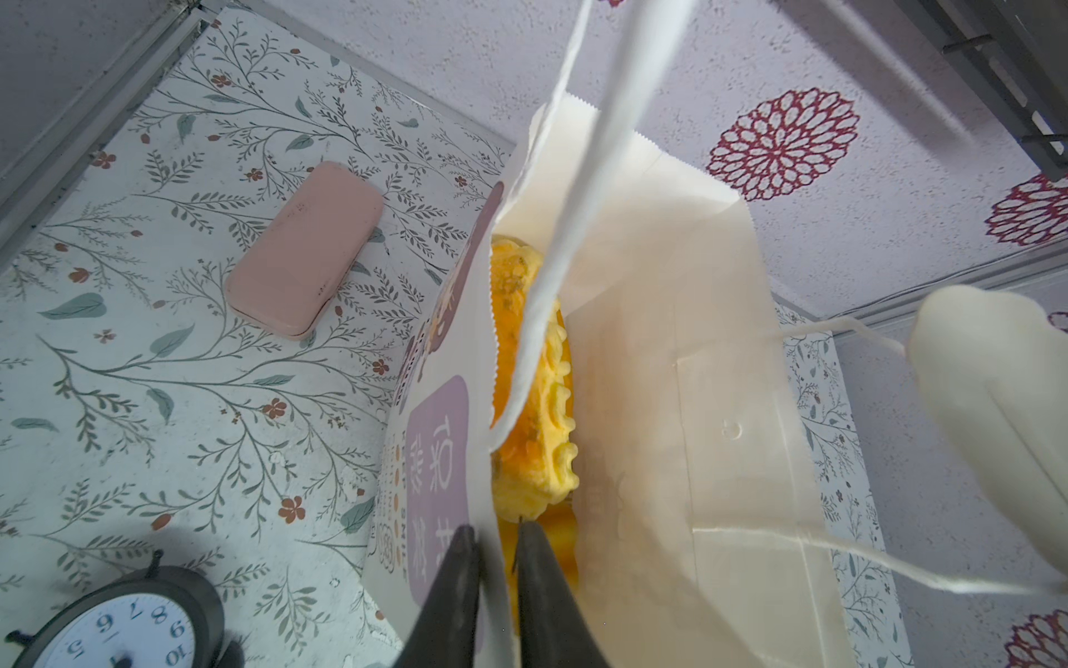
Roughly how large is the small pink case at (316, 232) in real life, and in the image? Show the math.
True size ~ 16.2 cm
Edge pixels: (256, 322), (355, 175)
Size in the image = sqrt((355 - 256)**2 + (322 - 175)**2) = 177 px
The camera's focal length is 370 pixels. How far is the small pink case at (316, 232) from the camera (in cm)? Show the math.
Distance from the camera = focal length * true size / size in the image = 370 * 16.2 / 177 = 33.9 cm
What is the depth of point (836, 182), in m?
0.545
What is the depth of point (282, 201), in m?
0.366
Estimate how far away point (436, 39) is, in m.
0.465
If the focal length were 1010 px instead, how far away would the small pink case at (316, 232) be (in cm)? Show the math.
Distance from the camera = focal length * true size / size in the image = 1010 * 16.2 / 177 = 92.4 cm
